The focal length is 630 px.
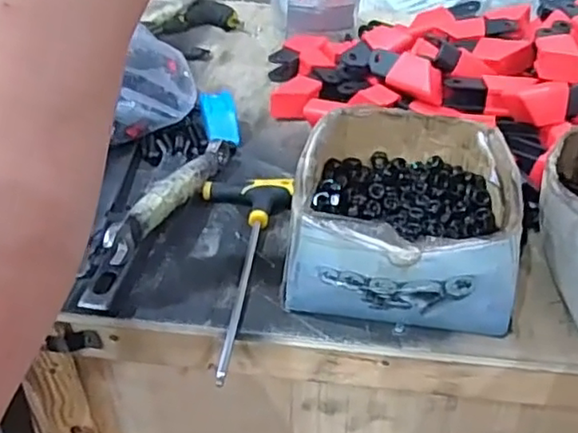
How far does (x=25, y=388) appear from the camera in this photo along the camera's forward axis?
0.452 metres

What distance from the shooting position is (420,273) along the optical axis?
1.116 feet

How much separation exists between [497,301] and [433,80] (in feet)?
0.893

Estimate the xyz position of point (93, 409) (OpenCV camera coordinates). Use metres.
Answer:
(-0.144, 0.143, 0.467)

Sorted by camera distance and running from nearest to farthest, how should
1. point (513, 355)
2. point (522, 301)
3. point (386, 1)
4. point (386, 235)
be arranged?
point (386, 235), point (513, 355), point (522, 301), point (386, 1)

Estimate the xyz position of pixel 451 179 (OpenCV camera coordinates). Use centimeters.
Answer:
(12.1, -2.8, 46.2)

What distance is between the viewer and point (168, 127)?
1.828 ft

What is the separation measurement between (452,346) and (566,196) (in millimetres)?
115

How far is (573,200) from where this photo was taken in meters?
0.371

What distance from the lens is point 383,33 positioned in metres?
0.671

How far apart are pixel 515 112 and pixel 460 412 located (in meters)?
0.266

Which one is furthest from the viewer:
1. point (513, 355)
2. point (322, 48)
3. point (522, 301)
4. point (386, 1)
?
point (386, 1)

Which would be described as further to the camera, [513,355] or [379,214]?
[379,214]

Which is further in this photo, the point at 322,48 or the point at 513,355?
the point at 322,48

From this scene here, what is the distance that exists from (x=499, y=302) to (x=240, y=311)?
6.24 inches

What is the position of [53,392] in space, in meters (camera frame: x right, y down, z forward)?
(-0.168, 0.126, 0.453)

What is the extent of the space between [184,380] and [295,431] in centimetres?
9.4

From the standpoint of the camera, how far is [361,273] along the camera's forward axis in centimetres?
35.2

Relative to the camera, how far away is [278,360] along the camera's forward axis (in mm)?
401

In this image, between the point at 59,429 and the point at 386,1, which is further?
the point at 386,1

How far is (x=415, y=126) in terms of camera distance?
47.2 cm

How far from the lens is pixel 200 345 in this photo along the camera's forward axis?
41.2 cm

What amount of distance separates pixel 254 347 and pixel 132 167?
0.709 ft
